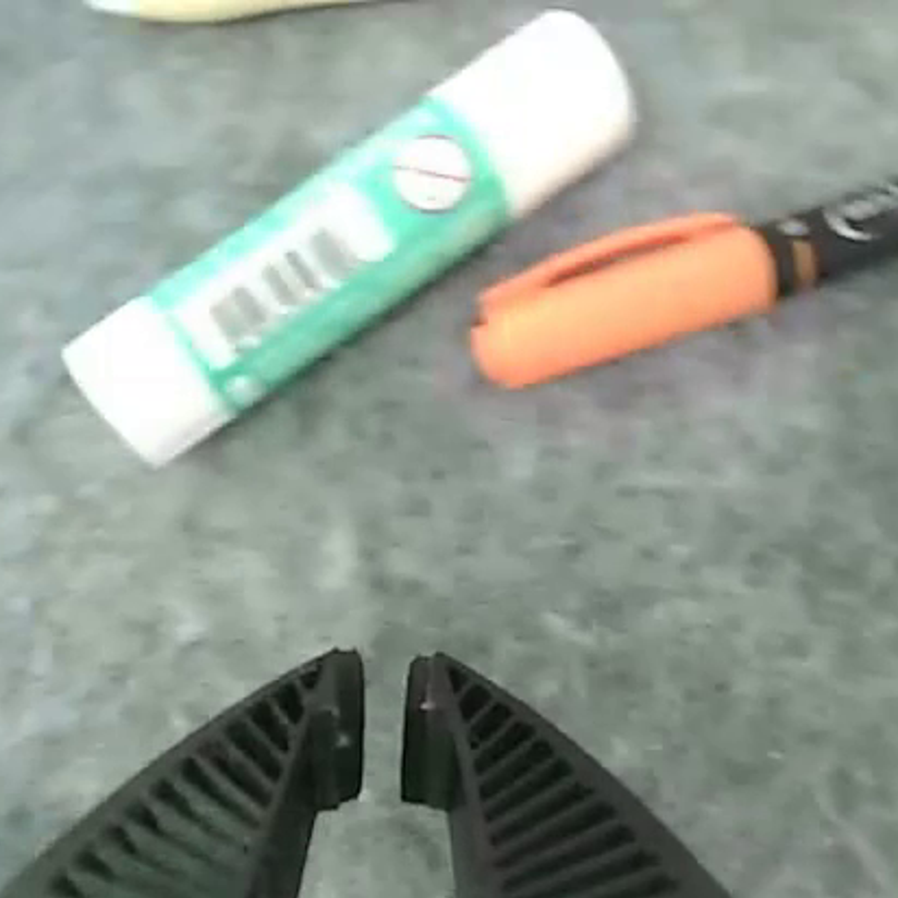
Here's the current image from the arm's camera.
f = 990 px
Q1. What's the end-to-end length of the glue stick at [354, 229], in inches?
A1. Around 3.2 inches, longest side.

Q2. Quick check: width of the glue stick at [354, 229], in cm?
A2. roughly 1.9 centimetres

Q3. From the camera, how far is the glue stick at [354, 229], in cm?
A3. It's roughly 12.6 centimetres from the lens.

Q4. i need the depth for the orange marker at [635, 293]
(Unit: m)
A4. I'd say 0.132 metres.

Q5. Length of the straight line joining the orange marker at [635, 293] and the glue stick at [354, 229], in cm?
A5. It's about 3.8 centimetres.

